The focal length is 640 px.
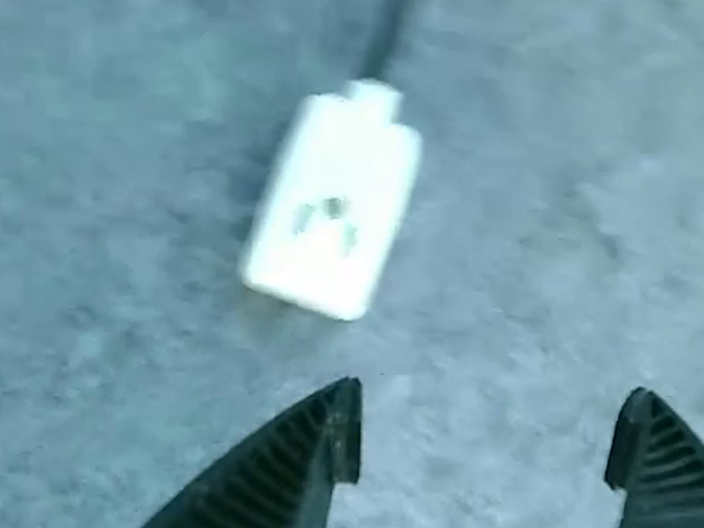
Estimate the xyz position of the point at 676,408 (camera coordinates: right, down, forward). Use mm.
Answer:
(97, 43, 186)

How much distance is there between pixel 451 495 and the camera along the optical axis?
0.183 m

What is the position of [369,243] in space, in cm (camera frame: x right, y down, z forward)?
(0.4, -0.5, 15.7)

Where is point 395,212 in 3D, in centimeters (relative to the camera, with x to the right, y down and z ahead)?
(1.1, -1.3, 15.8)

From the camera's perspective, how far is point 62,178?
0.535 feet

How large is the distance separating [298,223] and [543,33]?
0.082 meters

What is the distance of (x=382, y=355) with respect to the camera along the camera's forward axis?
17.6cm

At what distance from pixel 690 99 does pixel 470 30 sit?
0.215 ft

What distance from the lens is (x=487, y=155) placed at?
0.171 meters

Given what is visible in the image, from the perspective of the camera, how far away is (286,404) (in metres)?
0.175

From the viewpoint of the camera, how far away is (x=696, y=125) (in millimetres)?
176

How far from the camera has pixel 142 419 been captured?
172 millimetres

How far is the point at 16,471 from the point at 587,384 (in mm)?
155

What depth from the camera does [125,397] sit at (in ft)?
0.562

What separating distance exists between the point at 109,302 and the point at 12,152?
0.042 meters

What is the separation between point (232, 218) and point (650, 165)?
0.377 feet

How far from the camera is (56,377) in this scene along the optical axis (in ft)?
0.555

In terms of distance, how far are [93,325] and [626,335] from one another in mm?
145
